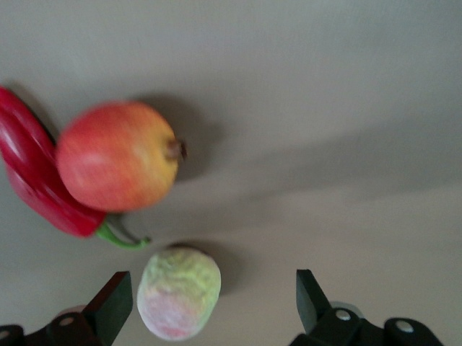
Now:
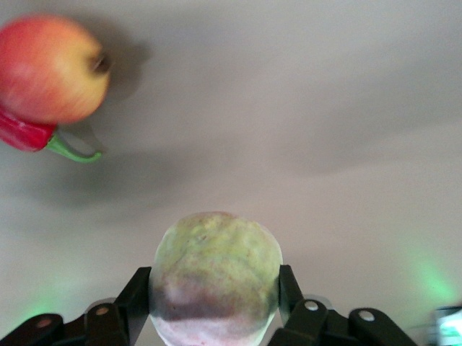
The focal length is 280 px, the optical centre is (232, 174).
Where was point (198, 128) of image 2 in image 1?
[266, 213]
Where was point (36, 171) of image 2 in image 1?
[78, 255]
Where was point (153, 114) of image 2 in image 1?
[217, 198]
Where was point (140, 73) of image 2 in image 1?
[209, 156]
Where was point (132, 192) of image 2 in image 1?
hidden
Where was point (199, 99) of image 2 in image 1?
[271, 183]
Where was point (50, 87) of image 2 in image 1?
[122, 177]
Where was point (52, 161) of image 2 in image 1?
[97, 244]
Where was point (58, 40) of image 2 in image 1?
[139, 127]
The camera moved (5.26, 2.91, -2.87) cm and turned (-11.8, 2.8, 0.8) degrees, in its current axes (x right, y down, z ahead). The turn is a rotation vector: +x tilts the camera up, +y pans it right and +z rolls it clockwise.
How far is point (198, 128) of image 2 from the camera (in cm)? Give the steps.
Match in image 1: (266, 213)
Lens distortion: small
With the camera's turn undone = (266, 213) rotated by (11.8, -2.8, -0.8) degrees = (252, 155)
Shift in x = 252 - 198 = 54 px
Pixels from centre = 252 - 232 = 20 px
Depth = (focal length * move right - pixels from centre * move ahead) / shift = (280 * 5.26 - 20 * (-2.87)) / 54 = (1472.8 - (-57.4)) / 54 = 1530.2 / 54 = 28.3 cm
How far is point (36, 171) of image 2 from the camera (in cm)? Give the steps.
Match in image 1: (78, 255)
Lens distortion: small
With the camera's turn undone = (78, 255) rotated by (11.8, -2.8, -0.8) degrees = (67, 199)
Shift in x = 67 - 36 = 31 px
Pixels from centre = 67 - 232 = -165 px
Depth = (focal length * move right - pixels from centre * move ahead) / shift = (280 * 5.26 - (-165) * (-2.87)) / 31 = (1472.8 - 473.55) / 31 = 999.25 / 31 = 32.2 cm
